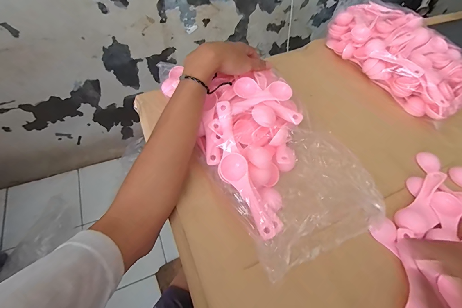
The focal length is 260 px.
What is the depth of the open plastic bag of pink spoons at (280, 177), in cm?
36.8
